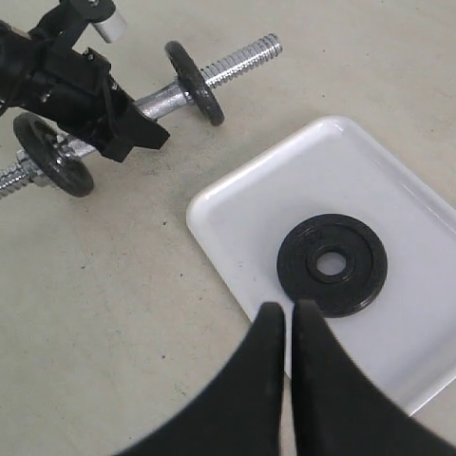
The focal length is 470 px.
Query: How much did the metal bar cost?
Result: The photo doesn't show what the metal bar cost, so I can't tell.
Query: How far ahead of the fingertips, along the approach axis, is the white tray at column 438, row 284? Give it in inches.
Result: 9.2 inches
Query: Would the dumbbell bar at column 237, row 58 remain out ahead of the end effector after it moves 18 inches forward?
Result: No
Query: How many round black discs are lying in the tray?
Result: There is one round black disc in the tray.
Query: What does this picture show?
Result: A white tray holding a round black weight plate sits on a pale surface, with a threaded metal dumbbell bar beside it and black gripper parts at the edges of the view.
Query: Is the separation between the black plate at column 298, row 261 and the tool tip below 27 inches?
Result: Yes
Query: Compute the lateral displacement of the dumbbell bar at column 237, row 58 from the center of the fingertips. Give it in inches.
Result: 1.9 inches to the left
